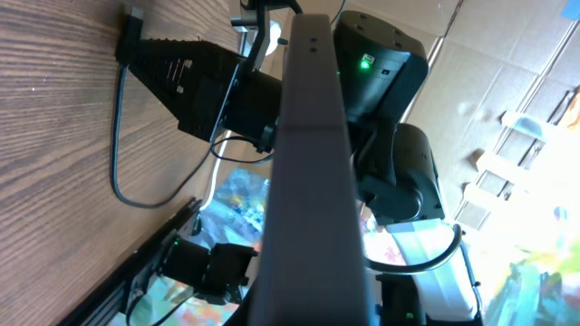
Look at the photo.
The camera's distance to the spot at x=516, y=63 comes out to 33.3 inches.
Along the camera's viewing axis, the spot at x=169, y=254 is 17.9 inches out.
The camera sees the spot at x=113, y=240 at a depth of 13.7 inches.
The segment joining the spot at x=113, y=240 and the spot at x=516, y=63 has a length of 42.1 inches.
